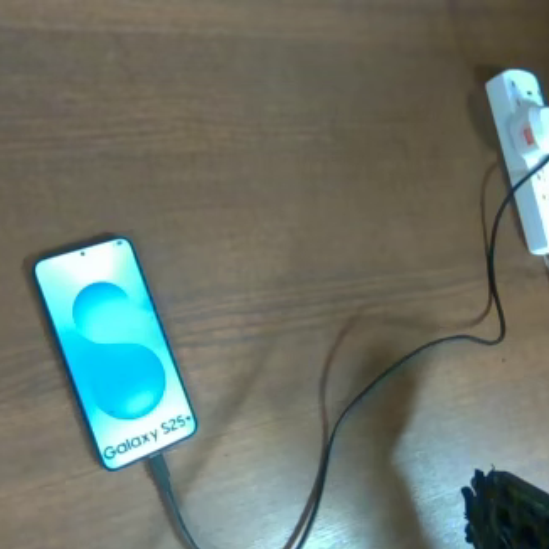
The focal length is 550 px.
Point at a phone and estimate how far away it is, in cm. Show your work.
Location: (90, 278)
Edges: (78, 248), (153, 454)
Span in pixels = sqrt((153 - 78)**2 + (454 - 248)**2) = 219 px
Physical span ~ 15.9 cm
Depth = focal length * physical span / span in pixels = 550 * 15.9 / 219 = 39.9 cm
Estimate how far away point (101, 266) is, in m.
0.40
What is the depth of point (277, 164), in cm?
49.1
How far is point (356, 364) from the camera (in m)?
0.49
